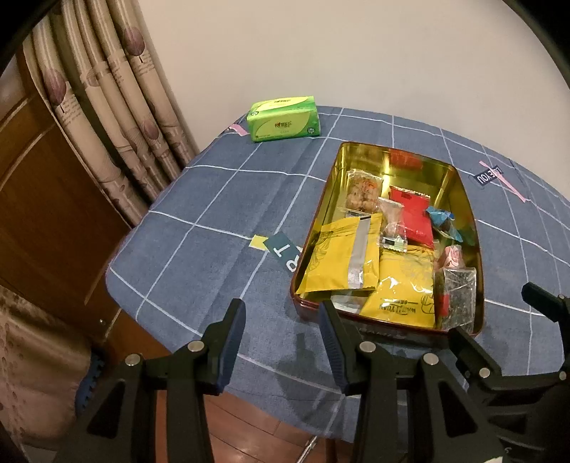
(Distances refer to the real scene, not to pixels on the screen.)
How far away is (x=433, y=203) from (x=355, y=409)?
270 millimetres

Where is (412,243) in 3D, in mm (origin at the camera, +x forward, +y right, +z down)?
(199, 137, -2)

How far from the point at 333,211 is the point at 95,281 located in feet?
3.25

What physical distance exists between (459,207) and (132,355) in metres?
0.34

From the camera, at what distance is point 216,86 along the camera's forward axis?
53.2 cm

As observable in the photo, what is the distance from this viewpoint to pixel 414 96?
0.35 meters

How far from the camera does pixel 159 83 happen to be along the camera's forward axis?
0.53 m

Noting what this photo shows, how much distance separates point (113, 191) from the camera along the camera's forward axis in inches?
21.97

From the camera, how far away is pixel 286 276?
0.23 m

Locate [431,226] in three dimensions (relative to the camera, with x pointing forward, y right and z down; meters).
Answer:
(0.215, 0.179, -0.023)

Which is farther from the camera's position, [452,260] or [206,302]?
[206,302]

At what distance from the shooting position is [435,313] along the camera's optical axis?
147mm

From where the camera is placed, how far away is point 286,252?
24.3cm

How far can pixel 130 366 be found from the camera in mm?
57

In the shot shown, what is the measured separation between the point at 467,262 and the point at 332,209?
0.17 metres

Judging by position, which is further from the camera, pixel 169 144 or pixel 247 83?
pixel 169 144

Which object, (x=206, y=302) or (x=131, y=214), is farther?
(x=131, y=214)

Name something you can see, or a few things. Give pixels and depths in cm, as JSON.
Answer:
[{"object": "curtain", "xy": [118, 107], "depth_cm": 45.4}]
